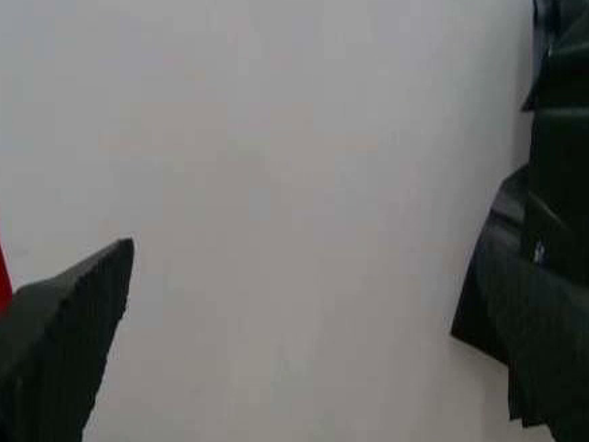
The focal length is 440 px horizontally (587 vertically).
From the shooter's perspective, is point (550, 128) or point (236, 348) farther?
point (236, 348)

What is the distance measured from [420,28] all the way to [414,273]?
0.20 m

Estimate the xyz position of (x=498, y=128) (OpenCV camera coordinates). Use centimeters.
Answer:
(20.6, -7.0, 45.9)

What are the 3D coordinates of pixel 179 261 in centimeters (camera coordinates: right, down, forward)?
(-14.1, 3.7, 52.7)

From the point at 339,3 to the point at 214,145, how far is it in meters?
0.17

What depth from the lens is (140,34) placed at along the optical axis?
1.489 ft

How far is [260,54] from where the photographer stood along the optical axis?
1.482ft

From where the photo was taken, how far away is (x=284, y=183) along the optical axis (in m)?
0.49

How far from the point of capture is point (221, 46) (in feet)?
1.48

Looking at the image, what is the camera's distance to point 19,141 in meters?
0.50

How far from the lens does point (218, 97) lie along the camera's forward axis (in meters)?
0.47

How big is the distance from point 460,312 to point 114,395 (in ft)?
1.52

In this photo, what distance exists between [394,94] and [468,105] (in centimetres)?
7.4

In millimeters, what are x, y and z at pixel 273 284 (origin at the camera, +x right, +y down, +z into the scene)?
(-25, 58, 528)

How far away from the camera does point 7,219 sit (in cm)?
52.8

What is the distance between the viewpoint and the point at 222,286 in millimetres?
533

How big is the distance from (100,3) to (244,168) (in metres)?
0.20

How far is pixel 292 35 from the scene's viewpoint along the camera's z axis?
17.50 inches

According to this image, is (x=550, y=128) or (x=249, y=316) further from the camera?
(x=249, y=316)

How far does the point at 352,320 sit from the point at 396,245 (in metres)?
0.09
